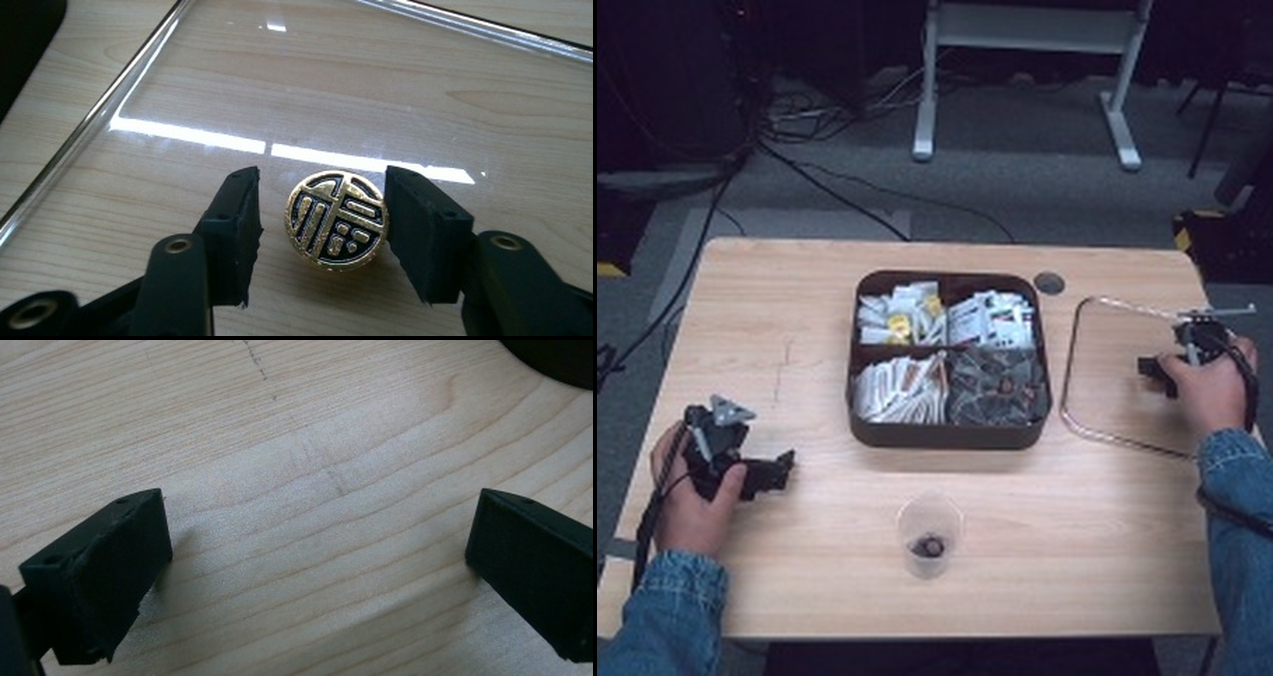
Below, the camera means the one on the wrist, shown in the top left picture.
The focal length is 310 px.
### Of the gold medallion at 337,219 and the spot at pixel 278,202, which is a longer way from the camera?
spot at pixel 278,202

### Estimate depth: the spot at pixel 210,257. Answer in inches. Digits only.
2.7

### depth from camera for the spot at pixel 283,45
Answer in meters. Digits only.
0.159

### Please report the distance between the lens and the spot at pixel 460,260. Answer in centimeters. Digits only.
7.0

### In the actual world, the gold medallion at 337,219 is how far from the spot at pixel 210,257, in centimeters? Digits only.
4.4

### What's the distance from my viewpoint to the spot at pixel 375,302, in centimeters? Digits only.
11.3

